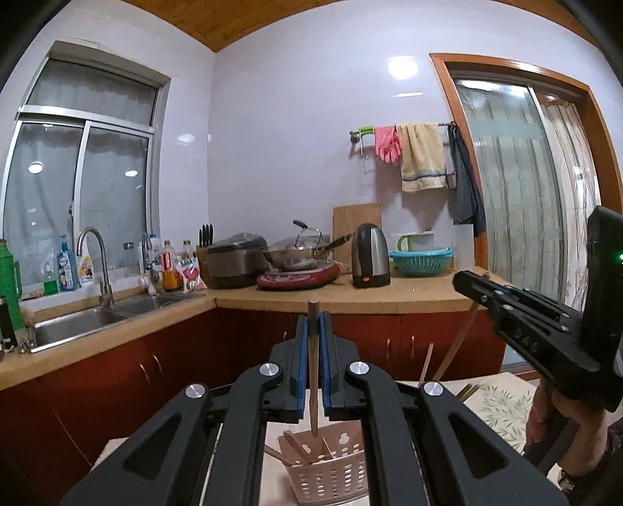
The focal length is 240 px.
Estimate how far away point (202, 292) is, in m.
1.056
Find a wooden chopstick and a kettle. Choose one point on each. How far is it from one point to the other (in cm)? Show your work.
Wooden chopstick: at (271, 452), depth: about 17.4 cm
Kettle: at (368, 245), depth: about 81.9 cm
Gap across the image: about 33.8 cm
Depth gap = 81.9 - 17.4 = 64.5 cm
Straight-line distance = sqrt(gap across the image^2 + depth gap^2) = sqrt(33.8^2 + 64.5^2) = 72.8 cm
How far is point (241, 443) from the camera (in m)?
0.046
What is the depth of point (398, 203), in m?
1.143
